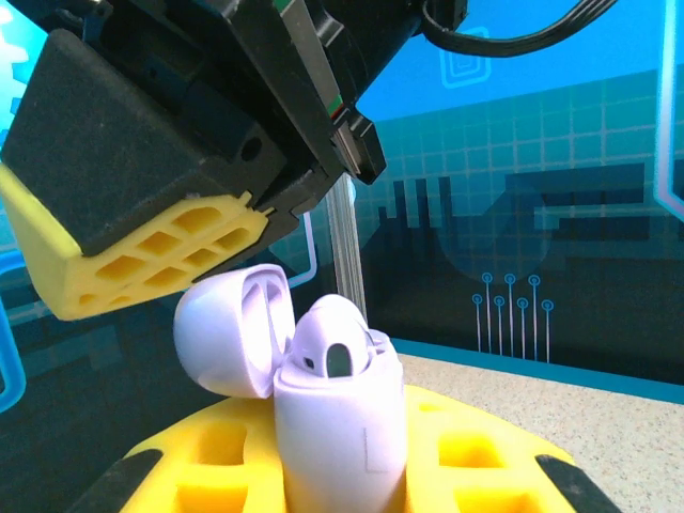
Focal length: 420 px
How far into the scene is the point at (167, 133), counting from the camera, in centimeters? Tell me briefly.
8.5 centimetres or so.
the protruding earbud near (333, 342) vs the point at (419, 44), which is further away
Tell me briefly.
The point at (419, 44) is further.
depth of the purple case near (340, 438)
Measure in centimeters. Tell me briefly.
I'd estimate 5.5 centimetres.
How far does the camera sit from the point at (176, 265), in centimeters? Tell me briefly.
Close to 11.3 centimetres.
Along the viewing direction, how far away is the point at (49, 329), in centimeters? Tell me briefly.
Depth: 44.2 centimetres.
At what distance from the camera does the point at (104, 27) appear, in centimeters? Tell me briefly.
About 10.2 centimetres from the camera.
